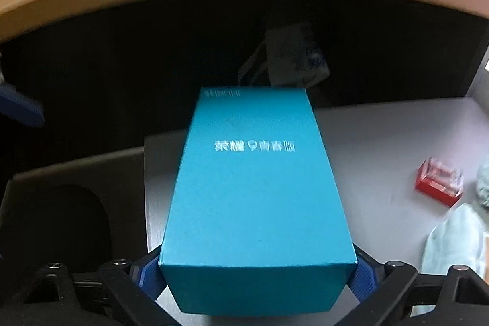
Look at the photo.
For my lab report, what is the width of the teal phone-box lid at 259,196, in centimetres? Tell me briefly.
The teal phone-box lid at 259,196 is roughly 7.5 centimetres across.

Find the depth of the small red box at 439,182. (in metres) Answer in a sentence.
From where the picture was taken, the small red box at 439,182 is about 0.232 metres away.

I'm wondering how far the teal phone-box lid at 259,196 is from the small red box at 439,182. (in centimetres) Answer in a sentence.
The distance of the small red box at 439,182 from the teal phone-box lid at 259,196 is about 18.9 centimetres.

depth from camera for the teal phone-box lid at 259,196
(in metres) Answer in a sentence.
Looking through the camera, the teal phone-box lid at 259,196 is about 0.131 metres away.

